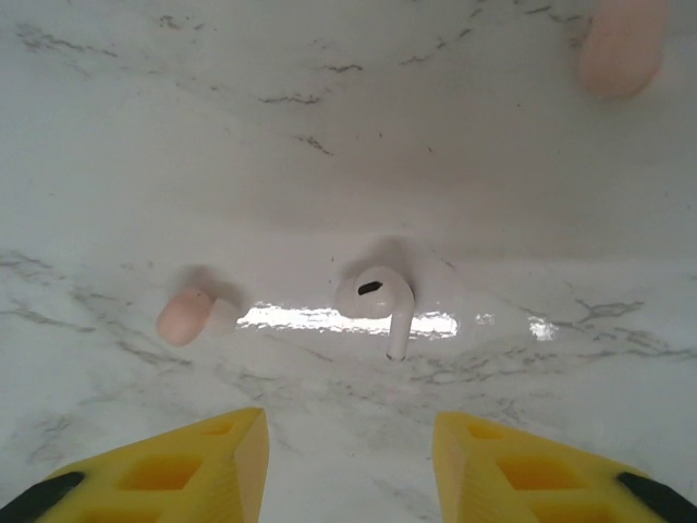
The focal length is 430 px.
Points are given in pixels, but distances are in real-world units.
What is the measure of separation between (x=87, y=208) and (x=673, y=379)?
0.193m

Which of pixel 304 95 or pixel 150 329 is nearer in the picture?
pixel 304 95

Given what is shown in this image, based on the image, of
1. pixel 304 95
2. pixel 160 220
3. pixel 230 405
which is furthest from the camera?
pixel 230 405

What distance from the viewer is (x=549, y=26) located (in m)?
0.101

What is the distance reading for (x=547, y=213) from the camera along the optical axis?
0.385 feet

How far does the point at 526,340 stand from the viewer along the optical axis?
13.3 cm

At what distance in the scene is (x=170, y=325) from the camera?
138 millimetres

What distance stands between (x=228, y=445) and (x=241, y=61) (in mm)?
96

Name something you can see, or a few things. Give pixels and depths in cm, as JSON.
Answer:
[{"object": "white earbud", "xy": [376, 300], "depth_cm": 12.1}, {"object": "peach-pink earbud", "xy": [191, 315], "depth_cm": 13.6}]

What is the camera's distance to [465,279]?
5.06 inches

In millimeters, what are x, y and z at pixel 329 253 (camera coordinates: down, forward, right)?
(-4, 133, -6)

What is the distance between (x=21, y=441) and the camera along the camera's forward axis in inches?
7.63

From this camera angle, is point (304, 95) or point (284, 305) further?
point (284, 305)

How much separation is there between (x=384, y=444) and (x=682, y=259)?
11.1 centimetres

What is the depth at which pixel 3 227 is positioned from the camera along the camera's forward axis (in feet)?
0.492

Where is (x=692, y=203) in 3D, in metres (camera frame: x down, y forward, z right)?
(-0.016, 0.110, 0.089)

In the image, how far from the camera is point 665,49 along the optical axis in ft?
0.324

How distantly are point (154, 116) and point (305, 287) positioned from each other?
68 millimetres
